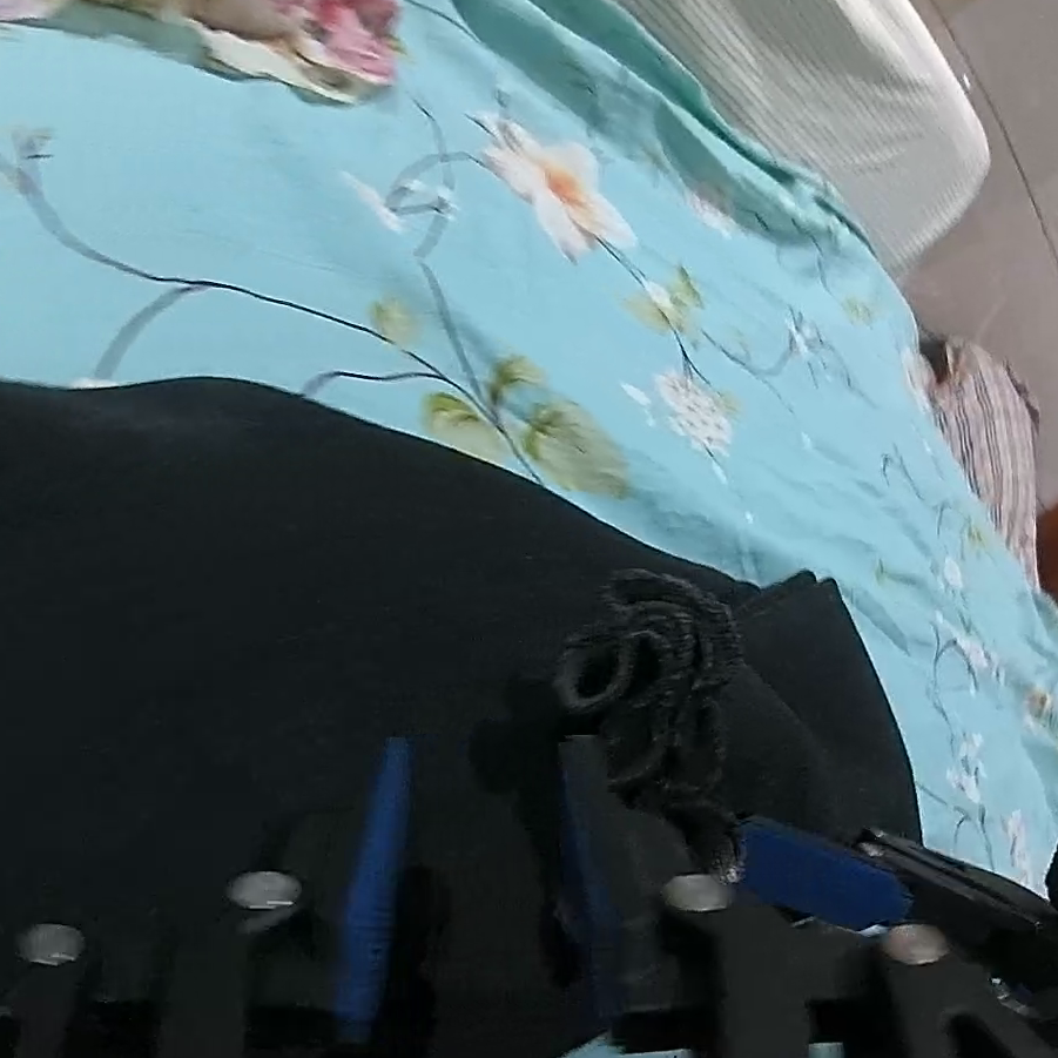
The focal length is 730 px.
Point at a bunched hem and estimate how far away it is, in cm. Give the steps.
Pixel: (648, 672)
Endpoints: (564, 717), (724, 722)
Size in the image = √((724 − 564)² + (722 − 717)²) = 160 px
Actual size ≈ 3.6 cm
Depth = focal length × actual size ÷ size in the image = 730 × 3.6 ÷ 160 = 16.4 cm
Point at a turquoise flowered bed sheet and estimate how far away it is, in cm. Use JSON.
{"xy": [143, 214], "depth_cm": 18.8}
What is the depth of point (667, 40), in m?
0.469
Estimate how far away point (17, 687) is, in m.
0.110
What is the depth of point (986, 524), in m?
0.645
